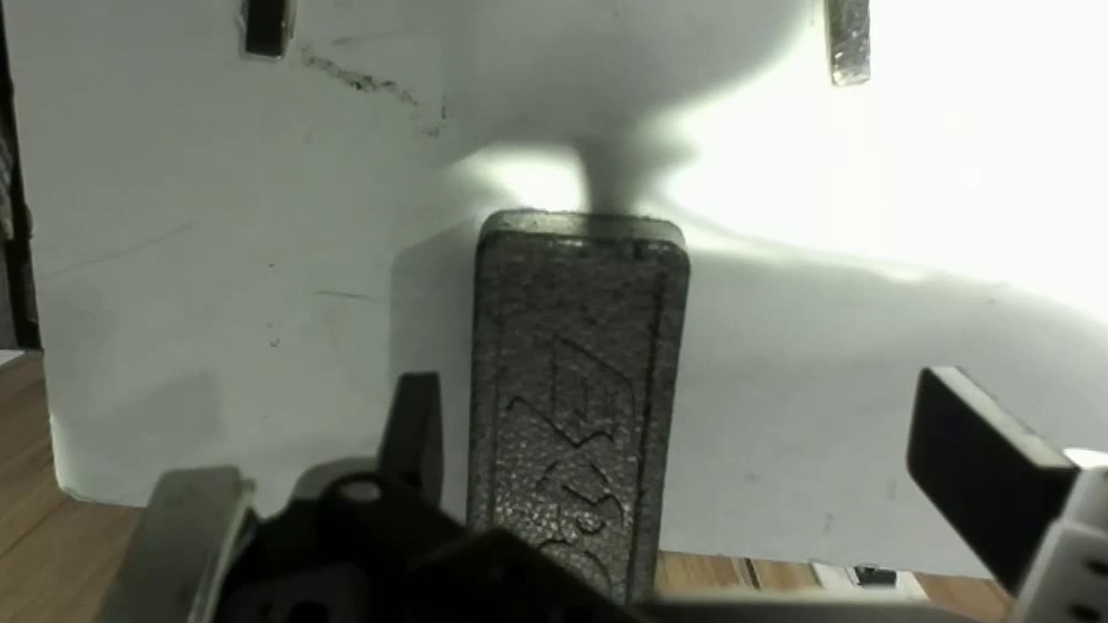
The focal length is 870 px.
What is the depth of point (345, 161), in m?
0.226
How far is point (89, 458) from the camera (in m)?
0.256
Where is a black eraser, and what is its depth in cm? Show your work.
Pixel: (574, 360)
Opposite edges: (471, 391), (671, 414)
Size in the image = sqrt((671 - 471)^2 + (414 - 391)^2) = 201 px
Real size ≈ 4.9 cm
Depth = focal length * real size / size in the image = 870 * 4.9 / 201 = 21.2 cm
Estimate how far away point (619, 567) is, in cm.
22.2
